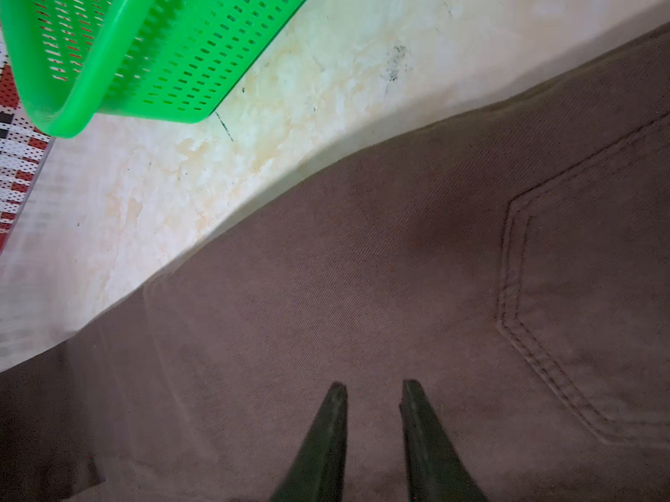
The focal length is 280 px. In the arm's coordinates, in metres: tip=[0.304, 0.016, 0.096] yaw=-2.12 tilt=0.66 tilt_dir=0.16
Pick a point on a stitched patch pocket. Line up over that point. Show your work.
Stitched patch pocket: pixel (635, 304)
Going straight down, the gripper lands at: (424, 349)
Offset right in the picture ~ 0.086 m
Offset up in the picture ~ 0.032 m
Picture right, in the arm's axes = (cos(yaw), sin(yaw)) = (cos(-2.12), sin(-2.12)) = (-0.522, -0.853)
Picture up, in the arm's axes = (-sin(yaw), cos(yaw)) = (0.853, -0.522)
Move = offset right * picture right + offset up * picture up = 0.086 * (-0.522, -0.853) + 0.032 * (0.853, -0.522) = (-0.018, -0.090) m
New position = tip + move = (0.304, 0.016) + (-0.018, -0.090) = (0.286, -0.074) m
Length of the move = sqrt((-0.018)**2 + (-0.090)**2) = 0.092 m
Lined up before the move (within 0.02 m)? 0.092 >= 0.02, so no
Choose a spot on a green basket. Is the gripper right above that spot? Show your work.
Green basket: pixel (135, 58)
Going straight down, the gripper lands at: (424, 349)
Offset right in the picture ~ -0.160 m
Offset up in the picture ~ 0.158 m
Picture right, in the arm's axes = (cos(yaw), sin(yaw)) = (cos(-2.12), sin(-2.12)) = (-0.522, -0.853)
Picture up, in the arm's axes = (-sin(yaw), cos(yaw)) = (0.853, -0.522)
Move = offset right * picture right + offset up * picture up = -0.160 * (-0.522, -0.853) + 0.158 * (0.853, -0.522) = (0.218, 0.054) m
New position = tip + move = (0.304, 0.016) + (0.218, 0.054) = (0.522, 0.070) m
Length of the move = sqrt(0.218**2 + 0.054**2) = 0.225 m
Lined up (within 0.02 m)? 0.225 >= 0.02, so no
